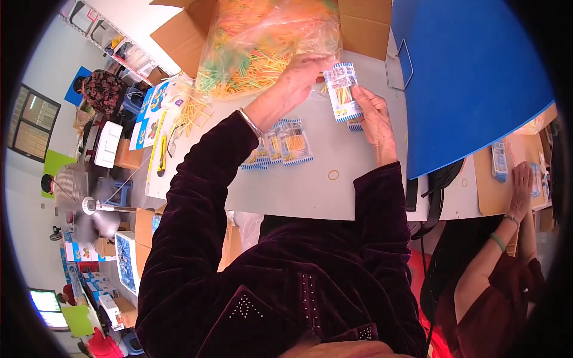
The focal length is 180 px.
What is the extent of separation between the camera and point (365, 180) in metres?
0.31

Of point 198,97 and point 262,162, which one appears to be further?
point 198,97

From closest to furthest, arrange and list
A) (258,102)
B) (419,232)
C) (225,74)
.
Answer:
(258,102), (419,232), (225,74)

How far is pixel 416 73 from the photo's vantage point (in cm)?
29.2

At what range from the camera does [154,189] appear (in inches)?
19.96

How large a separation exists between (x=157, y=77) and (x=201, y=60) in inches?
69.37

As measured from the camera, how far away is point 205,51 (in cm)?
40.3

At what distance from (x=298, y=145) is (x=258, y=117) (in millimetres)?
156

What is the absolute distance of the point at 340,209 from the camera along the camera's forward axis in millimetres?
355

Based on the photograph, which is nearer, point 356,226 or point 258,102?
point 258,102

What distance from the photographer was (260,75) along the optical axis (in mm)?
461

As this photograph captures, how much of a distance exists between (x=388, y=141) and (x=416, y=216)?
17.6 centimetres

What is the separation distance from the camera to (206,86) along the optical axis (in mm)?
447

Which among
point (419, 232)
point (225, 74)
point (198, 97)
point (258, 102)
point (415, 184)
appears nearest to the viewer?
point (258, 102)

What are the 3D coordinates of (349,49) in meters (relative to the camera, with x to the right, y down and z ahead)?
(0.170, -0.343, 0.377)

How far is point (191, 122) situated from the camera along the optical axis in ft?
1.64

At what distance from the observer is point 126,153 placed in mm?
1312

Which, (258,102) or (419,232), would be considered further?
(419,232)

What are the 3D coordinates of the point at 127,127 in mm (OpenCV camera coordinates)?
(-2167, -688, 1733)

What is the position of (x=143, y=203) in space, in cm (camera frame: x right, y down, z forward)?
(-144.7, 25.7, 144.2)

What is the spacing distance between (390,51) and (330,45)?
20.4 centimetres

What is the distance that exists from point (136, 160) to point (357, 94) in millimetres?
2032

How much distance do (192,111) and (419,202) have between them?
67.6 centimetres
